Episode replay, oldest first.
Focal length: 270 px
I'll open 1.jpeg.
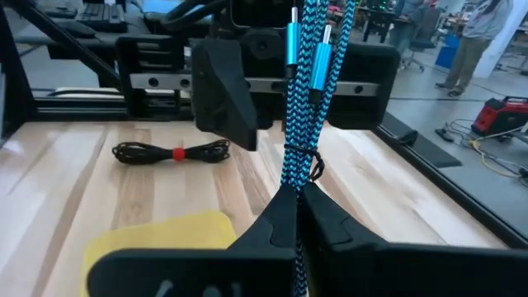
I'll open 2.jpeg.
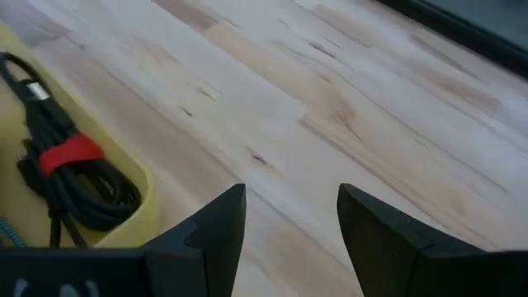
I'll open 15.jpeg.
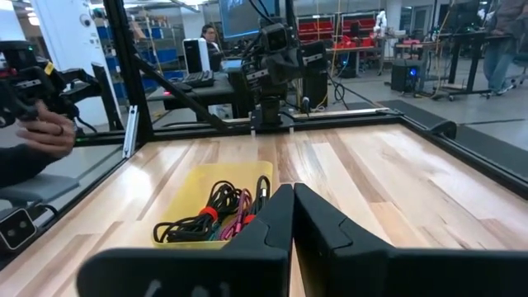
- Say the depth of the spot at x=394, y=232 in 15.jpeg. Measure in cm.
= 35.7
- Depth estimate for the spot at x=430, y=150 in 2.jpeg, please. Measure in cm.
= 24.9
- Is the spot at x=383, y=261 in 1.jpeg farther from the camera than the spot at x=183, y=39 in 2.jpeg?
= No.
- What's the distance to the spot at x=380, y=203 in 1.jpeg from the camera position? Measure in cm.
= 44.6
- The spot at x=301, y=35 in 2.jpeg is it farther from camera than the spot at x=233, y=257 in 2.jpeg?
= Yes.
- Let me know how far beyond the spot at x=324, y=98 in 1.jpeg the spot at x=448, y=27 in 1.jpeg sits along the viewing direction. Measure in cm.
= 416.4
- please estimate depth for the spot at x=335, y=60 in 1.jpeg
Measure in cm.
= 10.7
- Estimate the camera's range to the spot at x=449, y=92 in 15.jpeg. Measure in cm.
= 440.9
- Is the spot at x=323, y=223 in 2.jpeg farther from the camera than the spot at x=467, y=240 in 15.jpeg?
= No.
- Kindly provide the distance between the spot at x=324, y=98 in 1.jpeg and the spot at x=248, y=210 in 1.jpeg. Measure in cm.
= 30.9
